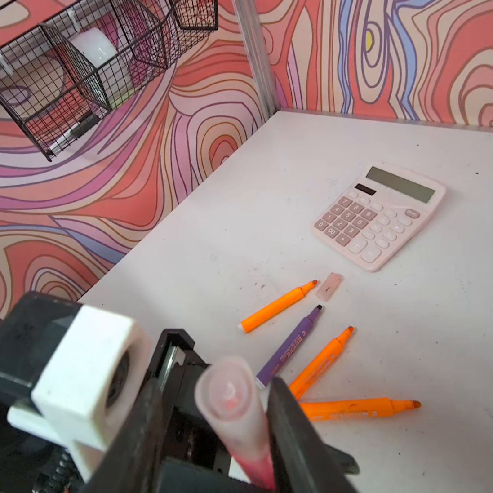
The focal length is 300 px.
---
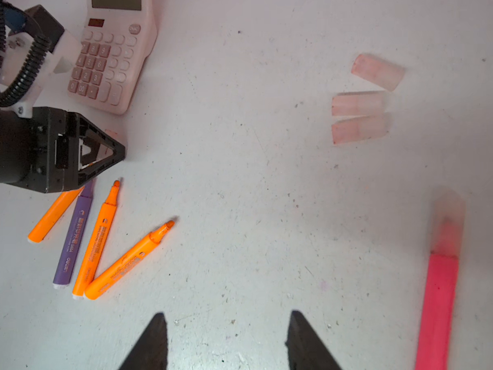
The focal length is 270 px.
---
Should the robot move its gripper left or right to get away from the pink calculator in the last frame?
Right.

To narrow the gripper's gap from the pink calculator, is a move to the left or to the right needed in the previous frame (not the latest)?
Right.

